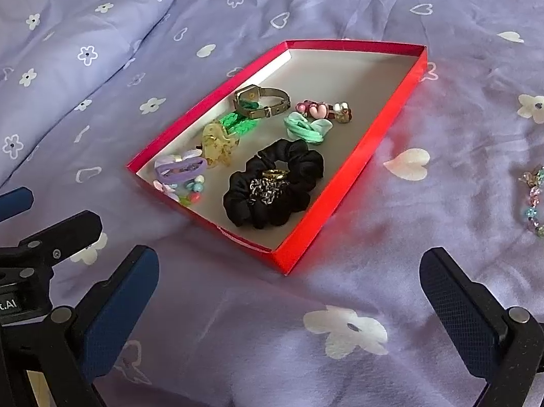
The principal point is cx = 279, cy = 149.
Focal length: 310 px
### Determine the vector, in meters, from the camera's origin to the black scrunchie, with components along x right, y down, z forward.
(-0.031, 0.033, 0.218)

